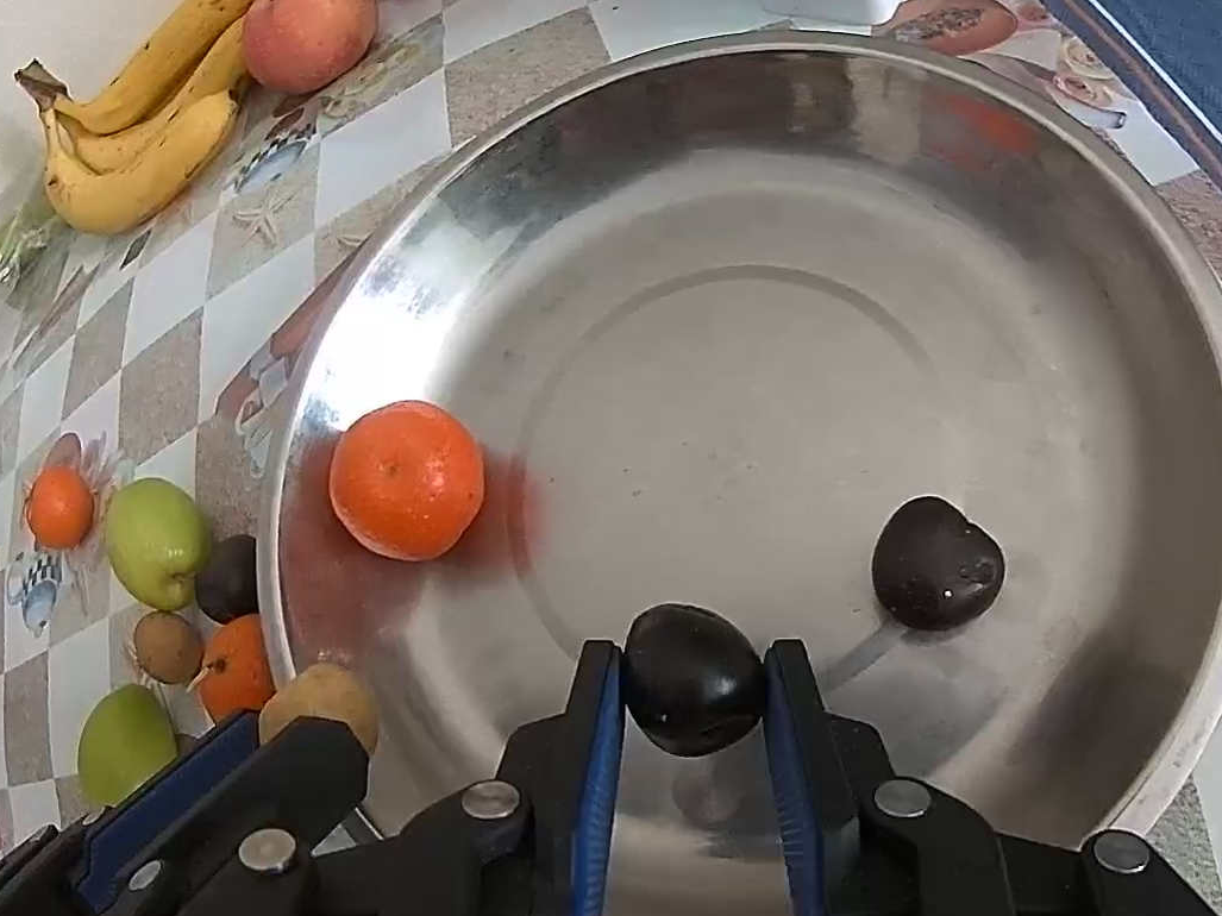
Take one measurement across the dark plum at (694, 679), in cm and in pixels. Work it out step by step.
True span: about 2.5 cm
Endpoints: (694, 606), (694, 757)
Span in pixels = 757 - 606 = 151 px
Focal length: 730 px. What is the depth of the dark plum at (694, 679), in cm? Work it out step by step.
Distance = focal length * true span / span in pixels = 730 * 2.5 / 151 = 12.1 cm
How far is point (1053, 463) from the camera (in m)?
0.150
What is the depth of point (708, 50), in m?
0.180
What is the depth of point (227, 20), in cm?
29.2
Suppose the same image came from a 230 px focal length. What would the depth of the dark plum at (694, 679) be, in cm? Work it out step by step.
Distance = focal length * true span / span in pixels = 230 * 2.5 / 151 = 3.8 cm
